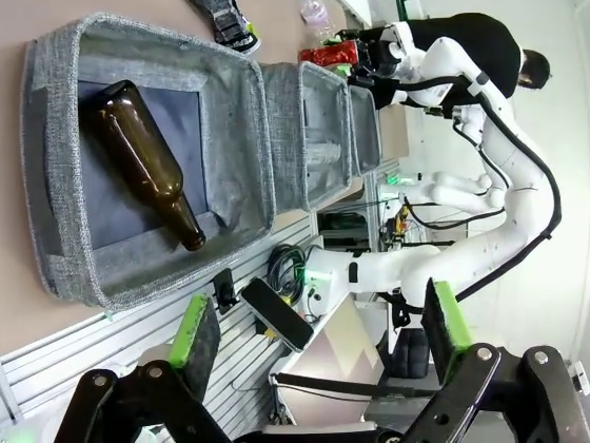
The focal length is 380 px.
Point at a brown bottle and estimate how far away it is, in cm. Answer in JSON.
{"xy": [116, 115], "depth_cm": 31.4}
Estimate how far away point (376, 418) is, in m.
2.912
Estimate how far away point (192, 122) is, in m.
0.464
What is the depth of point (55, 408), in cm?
40.2
